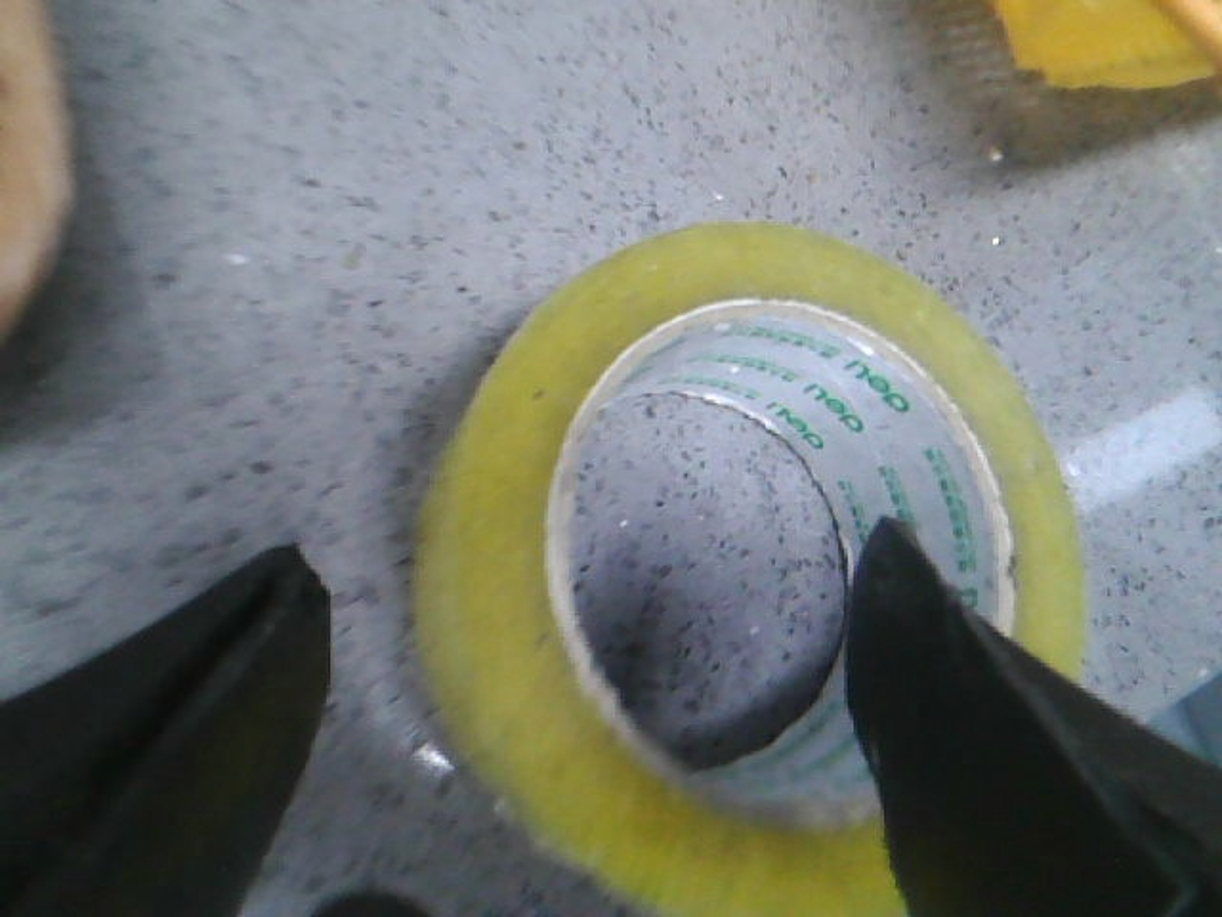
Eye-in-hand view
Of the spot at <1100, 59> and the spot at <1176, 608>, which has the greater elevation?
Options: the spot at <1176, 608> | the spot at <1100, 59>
the spot at <1100, 59>
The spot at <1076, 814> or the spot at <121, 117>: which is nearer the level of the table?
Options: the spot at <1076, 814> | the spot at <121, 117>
the spot at <121, 117>
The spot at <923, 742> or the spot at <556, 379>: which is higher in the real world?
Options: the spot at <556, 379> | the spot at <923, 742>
the spot at <923, 742>
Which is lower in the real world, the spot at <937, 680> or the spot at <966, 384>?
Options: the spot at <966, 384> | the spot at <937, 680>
the spot at <966, 384>
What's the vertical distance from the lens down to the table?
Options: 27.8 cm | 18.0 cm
18.0 cm
